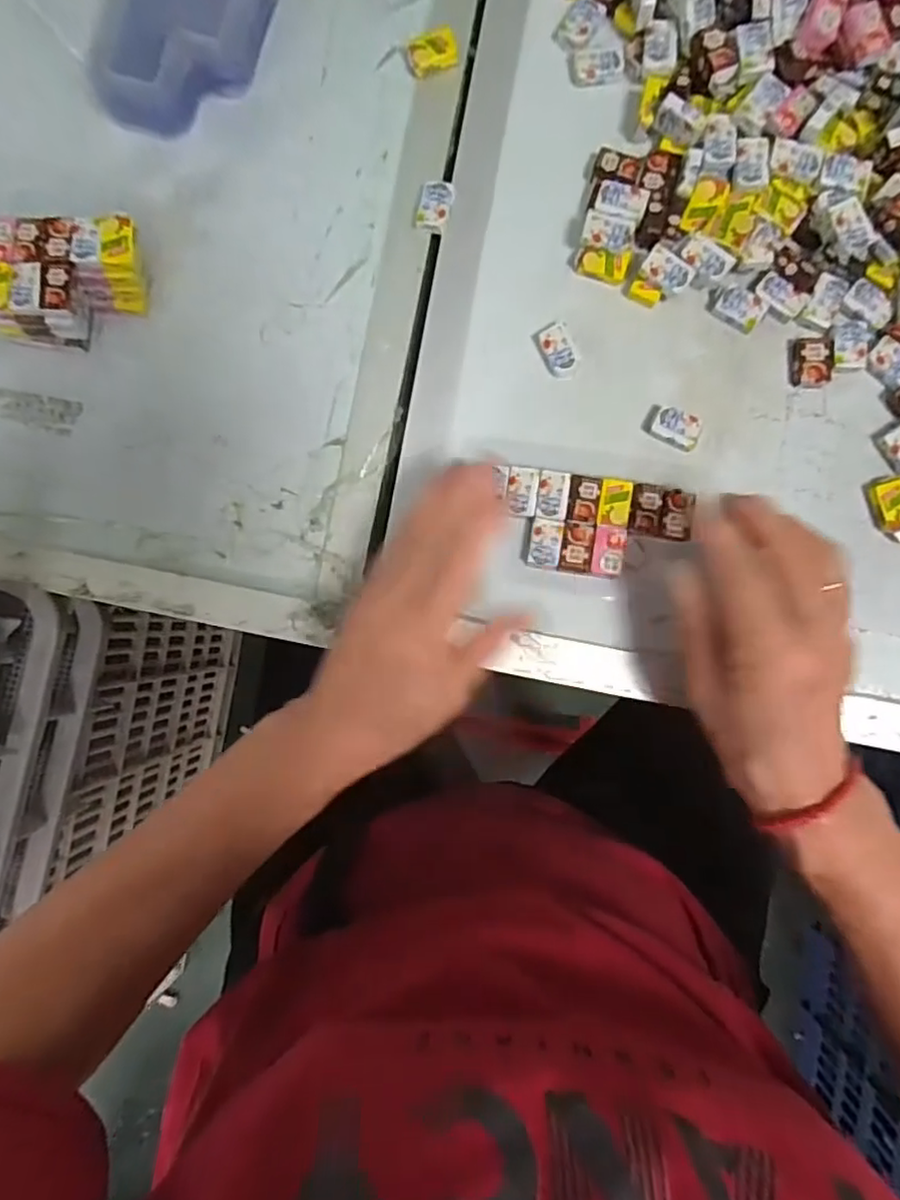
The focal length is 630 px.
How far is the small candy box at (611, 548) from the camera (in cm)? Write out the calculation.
Opposite edges: (612, 526), (605, 578)
Real span ≈ 2.8 cm
Span in pixels = √((612 - 605)² + (578 - 526)²) = 52 px
Distance from the camera = focal length · real span / span in pixels = 630 · 2.8 / 52 = 33.9 cm
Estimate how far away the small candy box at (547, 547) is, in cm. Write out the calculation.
Opposite edges: (548, 520), (540, 569)
Real span ≈ 2.7 cm
Span in pixels = √((548 - 540)² + (569 - 520)²) = 50 px
Distance from the camera = focal length · real span / span in pixels = 630 · 2.7 / 50 = 34.0 cm
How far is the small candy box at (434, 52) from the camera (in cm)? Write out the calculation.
Opposite edges: (405, 60), (458, 44)
Real span ≈ 3.1 cm
Span in pixels = √((458 - 405)² + (60 - 44)²) = 55 px
Distance from the camera = focal length · real span / span in pixels = 630 · 3.1 / 55 = 35.5 cm
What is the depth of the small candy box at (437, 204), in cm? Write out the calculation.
Opposite edges: (444, 181), (429, 232)
Real span ≈ 3.0 cm
Span in pixels = √((444 - 429)² + (232 - 181)²) = 53 px
Distance from the camera = focal length · real span / span in pixels = 630 · 3.0 / 53 = 35.7 cm
